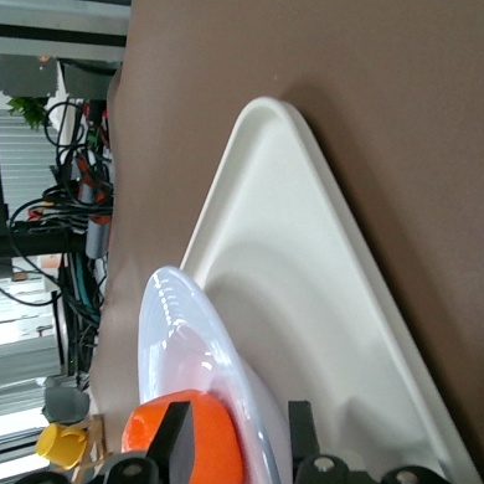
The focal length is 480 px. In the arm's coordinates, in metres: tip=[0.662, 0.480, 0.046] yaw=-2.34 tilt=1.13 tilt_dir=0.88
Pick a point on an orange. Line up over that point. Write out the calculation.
Orange: at (216, 477)
Spot straight below the gripper: (331, 400)
Gap right in the image ≈ -0.036 m
Gap up in the image ≈ -0.045 m
Image right, in the arm's axes = (cos(yaw), sin(yaw)) = (cos(-2.34), sin(-2.34)) = (-0.696, -0.718)
Image up, in the arm's axes = (-sin(yaw), cos(yaw)) = (0.718, -0.696)
Move = gap right × image right + gap up × image up = -0.036 × (-0.696, -0.718) + (-0.045) × (0.718, -0.696) = (-0.007, 0.057) m
Goal = tip + move = (0.662, 0.480) + (-0.007, 0.057) = (0.655, 0.537) m
Distance to move = √((-0.007)² + 0.057²) = 0.057 m
Lined up before the move (within 0.02 m)? 0.057 ≥ 0.02, so no
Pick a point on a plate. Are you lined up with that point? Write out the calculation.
Plate: at (186, 353)
Spot straight below the gripper: (331, 400)
Gap right in the image ≈ -0.128 m
Gap up in the image ≈ -0.025 m (as if seen from straight overhead; perspective puts the point's pixel above the landing spot)
Image right, in the arm's axes = (cos(yaw), sin(yaw)) = (cos(-2.34), sin(-2.34)) = (-0.696, -0.718)
Image up, in the arm's axes = (-sin(yaw), cos(yaw)) = (0.718, -0.696)
Move = gap right × image right + gap up × image up = -0.128 × (-0.696, -0.718) + (-0.025) × (0.718, -0.696) = (0.071, 0.109) m
Goal = tip + move = (0.662, 0.480) + (0.071, 0.109) = (0.733, 0.589) m
Distance to move = √(0.071² + 0.109²) = 0.130 m
Lined up (within 0.02 m)? 0.130 ≥ 0.02, so no
